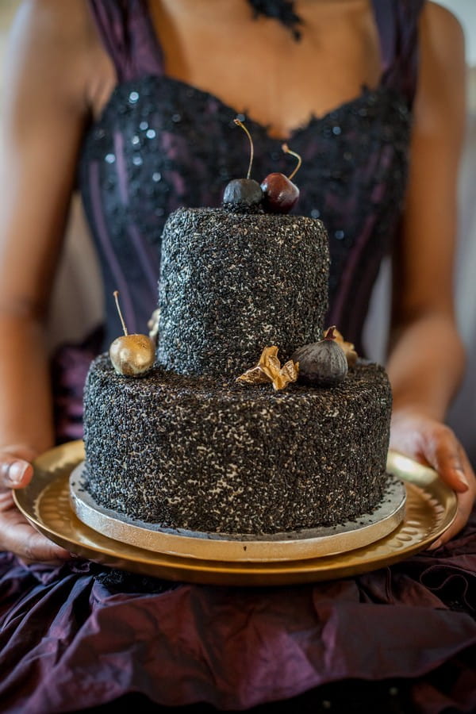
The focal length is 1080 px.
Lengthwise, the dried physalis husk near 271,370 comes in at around 3.9 centimeters.
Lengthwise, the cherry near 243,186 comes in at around 5.6 centimeters.
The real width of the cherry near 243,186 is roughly 2.2 centimeters.
